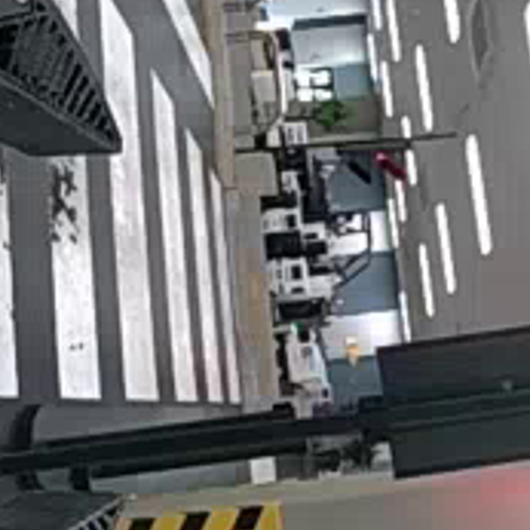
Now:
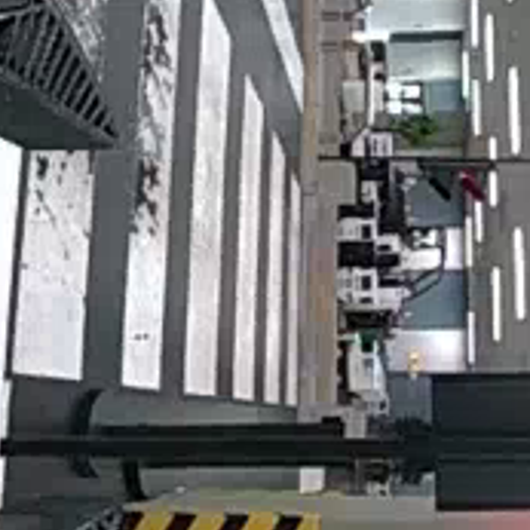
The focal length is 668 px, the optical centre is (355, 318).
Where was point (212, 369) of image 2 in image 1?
[152, 373]
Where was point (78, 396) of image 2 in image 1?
[17, 413]
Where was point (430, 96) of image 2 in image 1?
[339, 81]
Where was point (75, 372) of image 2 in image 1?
[10, 388]
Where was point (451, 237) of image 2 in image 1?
[376, 220]
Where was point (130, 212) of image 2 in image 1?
[49, 221]
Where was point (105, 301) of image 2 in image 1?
[34, 314]
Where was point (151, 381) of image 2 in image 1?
[91, 391]
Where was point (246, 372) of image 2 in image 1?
[187, 373]
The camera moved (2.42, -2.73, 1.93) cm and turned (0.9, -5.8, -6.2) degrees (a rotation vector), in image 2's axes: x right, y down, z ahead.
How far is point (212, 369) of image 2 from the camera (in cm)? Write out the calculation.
In image 1: (152, 373)
Lens distortion: small
With the camera's turn undone = (152, 373) rotated by (-0.9, 5.8, 6.2) degrees = (218, 364)
Disparity in x = 218 - 212 = 6 px, too small to triangulate
Depth by eye ~ 364.4 cm
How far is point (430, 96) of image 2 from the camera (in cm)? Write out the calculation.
In image 1: (339, 81)
Lens distortion: small
With the camera's turn undone = (339, 81) rotated by (-0.9, 5.8, 6.2) degrees = (432, 95)
Disparity in x = 432 - 430 = 2 px, too small to triangulate
Depth by eye ~ 661.7 cm
